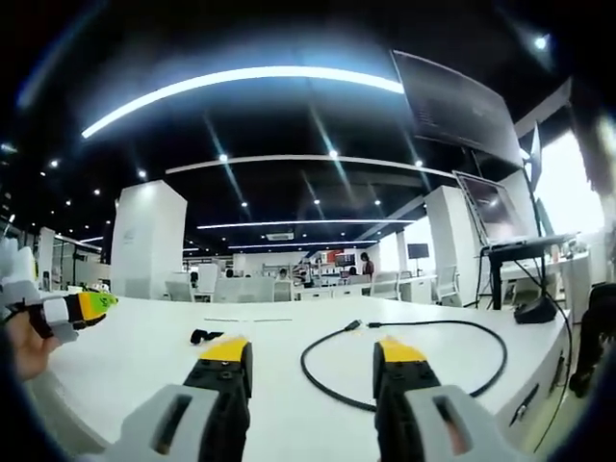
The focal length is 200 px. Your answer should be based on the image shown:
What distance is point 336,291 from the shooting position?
8.665ft

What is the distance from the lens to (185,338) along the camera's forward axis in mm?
345

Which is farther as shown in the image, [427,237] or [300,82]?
[427,237]

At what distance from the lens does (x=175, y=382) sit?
158 mm

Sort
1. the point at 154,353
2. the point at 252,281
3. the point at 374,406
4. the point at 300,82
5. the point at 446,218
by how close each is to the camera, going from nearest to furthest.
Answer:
the point at 374,406 < the point at 154,353 < the point at 252,281 < the point at 300,82 < the point at 446,218

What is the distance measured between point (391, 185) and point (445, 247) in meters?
1.88

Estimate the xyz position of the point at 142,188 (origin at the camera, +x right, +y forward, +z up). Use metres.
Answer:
(-2.819, 2.444, 0.968)

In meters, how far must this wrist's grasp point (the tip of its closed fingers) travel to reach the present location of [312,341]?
0.27

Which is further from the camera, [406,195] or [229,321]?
[406,195]

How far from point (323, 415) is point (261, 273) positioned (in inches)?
219.81

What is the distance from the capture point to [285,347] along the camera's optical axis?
330 millimetres

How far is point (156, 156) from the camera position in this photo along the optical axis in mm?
2488

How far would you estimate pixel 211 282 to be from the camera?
8.114 ft

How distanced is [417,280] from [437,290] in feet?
1.58

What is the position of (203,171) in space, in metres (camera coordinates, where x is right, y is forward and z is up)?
(-2.053, 3.328, 1.420)

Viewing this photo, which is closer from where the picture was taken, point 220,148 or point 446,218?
point 220,148

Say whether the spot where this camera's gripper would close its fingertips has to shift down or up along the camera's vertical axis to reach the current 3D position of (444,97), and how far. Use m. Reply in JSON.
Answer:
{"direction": "up", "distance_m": 0.528}

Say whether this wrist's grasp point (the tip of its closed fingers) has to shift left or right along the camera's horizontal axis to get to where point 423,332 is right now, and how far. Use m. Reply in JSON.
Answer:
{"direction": "right", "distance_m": 0.204}

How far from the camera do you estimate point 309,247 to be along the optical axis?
5698 mm

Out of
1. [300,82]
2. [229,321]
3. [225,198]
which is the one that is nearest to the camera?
[229,321]

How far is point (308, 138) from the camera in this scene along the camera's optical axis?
283.1 cm

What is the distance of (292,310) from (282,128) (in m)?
2.67

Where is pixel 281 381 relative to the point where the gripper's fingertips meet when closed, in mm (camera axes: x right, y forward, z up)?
(-45, 72, -106)

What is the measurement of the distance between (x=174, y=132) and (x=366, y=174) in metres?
3.59

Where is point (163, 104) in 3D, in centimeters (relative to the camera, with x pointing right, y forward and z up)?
(-189.2, 159.0, 181.7)

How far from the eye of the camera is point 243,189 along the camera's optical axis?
413.2 cm

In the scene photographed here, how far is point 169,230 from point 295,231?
3.39 m
